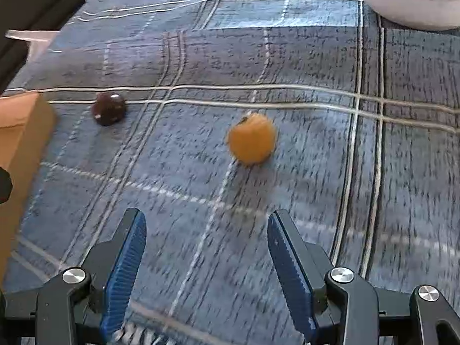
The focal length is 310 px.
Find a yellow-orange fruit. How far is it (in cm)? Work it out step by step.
Pixel: (250, 138)
Edges: (233, 157), (273, 122)
Size in the image = sqrt((273 - 233)**2 + (157 - 122)**2) = 53 px
Physical size ~ 2.9 cm
Depth = focal length * physical size / size in the image = 310 * 2.9 / 53 = 17.0 cm
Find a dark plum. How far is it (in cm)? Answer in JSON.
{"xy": [108, 108], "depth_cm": 23.3}
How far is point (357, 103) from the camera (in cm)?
16.9
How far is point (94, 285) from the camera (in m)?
0.075
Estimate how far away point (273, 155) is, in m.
0.173
